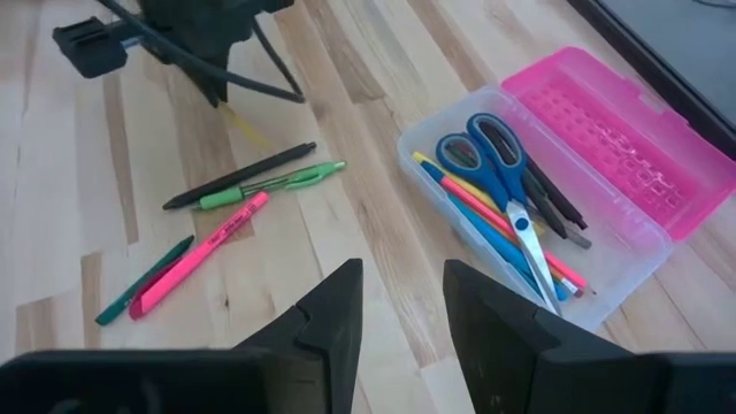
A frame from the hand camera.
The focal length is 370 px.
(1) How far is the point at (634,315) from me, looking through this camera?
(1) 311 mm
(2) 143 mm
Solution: (1)
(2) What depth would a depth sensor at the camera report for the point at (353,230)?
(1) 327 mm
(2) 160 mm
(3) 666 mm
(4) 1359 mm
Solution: (1)
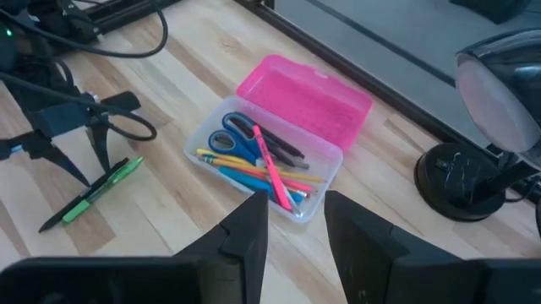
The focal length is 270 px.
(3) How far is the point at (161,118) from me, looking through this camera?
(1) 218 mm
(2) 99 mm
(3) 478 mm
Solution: (3)
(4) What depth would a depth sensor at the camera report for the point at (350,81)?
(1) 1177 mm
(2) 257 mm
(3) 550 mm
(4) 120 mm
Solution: (3)
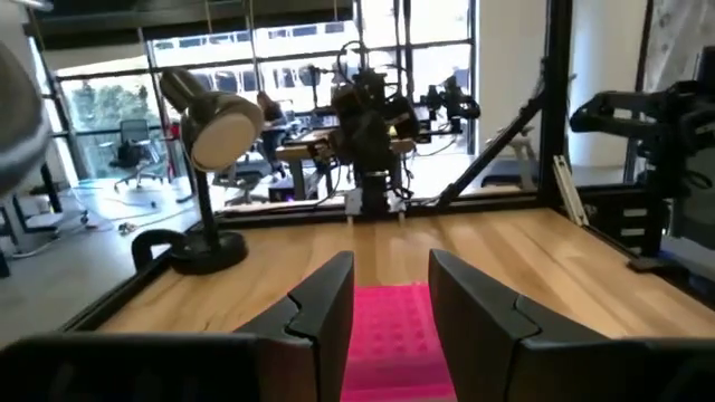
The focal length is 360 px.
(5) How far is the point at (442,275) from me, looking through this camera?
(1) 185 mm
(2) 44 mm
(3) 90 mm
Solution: (3)
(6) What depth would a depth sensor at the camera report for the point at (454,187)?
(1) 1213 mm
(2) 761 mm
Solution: (2)
